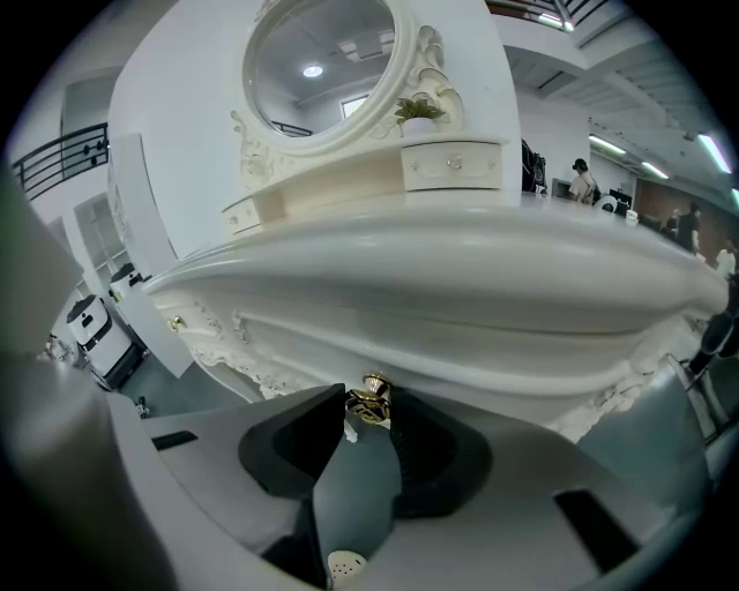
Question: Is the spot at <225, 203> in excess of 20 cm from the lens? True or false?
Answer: True

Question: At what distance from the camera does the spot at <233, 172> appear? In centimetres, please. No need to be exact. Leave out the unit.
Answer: 44

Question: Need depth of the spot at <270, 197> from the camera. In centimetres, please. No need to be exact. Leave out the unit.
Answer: 41

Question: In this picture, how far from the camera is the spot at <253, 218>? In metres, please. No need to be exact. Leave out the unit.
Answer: 0.40

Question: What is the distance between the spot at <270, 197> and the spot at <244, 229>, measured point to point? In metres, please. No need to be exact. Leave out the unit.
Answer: 0.12

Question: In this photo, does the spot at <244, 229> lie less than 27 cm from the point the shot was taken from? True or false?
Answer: False

